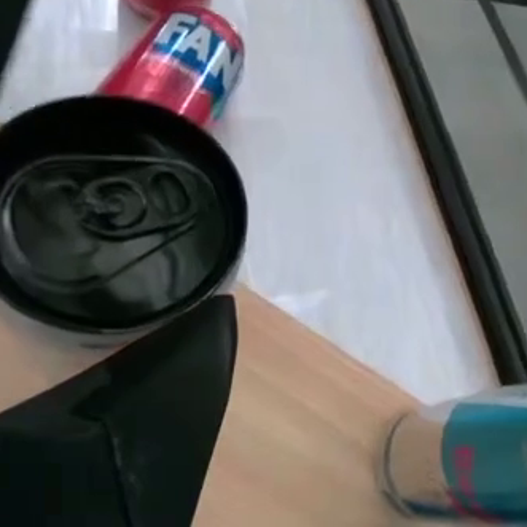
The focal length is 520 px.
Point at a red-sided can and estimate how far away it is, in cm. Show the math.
Position in the image: (179, 70)
Edge pixels: (136, 45), (238, 78)
Apparent size = √((238 − 136)² + (78 − 45)²) = 107 px
Physical size ≈ 6.1 cm
Distance = focal length × physical size / apparent size = 520 × 6.1 / 107 = 29.6 cm
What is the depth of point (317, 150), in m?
0.384
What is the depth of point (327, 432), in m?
0.259
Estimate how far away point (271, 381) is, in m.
0.260
